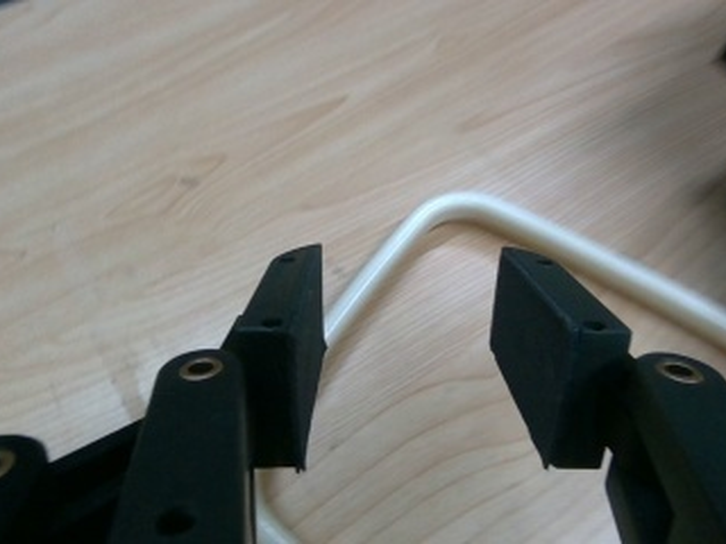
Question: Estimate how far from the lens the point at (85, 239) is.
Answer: As far as I can tell, the point at (85, 239) is 22.3 cm from the camera.

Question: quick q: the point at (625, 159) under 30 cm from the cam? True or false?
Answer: true

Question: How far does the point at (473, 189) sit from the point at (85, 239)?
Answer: The Euclidean distance from the point at (85, 239) to the point at (473, 189) measures 17.9 cm.

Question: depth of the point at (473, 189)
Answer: As far as I can tell, the point at (473, 189) is 23.2 cm from the camera.

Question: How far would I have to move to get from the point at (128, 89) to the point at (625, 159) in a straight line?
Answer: Measured in 3D, the distance from the point at (128, 89) to the point at (625, 159) is 26.3 cm.

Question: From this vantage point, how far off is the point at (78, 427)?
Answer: The point at (78, 427) has a depth from the camera of 18.2 cm.

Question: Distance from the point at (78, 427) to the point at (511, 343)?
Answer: The point at (78, 427) lies at a distance from the point at (511, 343) of about 16.4 cm.

